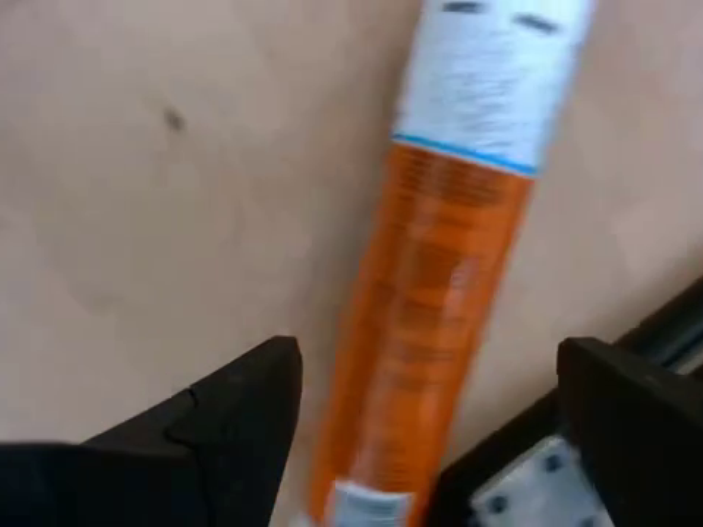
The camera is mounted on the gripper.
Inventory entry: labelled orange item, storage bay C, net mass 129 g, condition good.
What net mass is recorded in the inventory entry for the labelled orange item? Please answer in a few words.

129 g

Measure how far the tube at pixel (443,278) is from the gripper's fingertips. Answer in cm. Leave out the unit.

4.1

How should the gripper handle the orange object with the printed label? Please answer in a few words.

Grip it gently across its narrow width.

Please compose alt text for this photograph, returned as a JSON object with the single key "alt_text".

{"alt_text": "A slightly blurred view of an orange tube with a white label on a beige surface, with black gripper fingers at the lower edge."}

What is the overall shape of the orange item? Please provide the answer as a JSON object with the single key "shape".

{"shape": "long cylinder"}

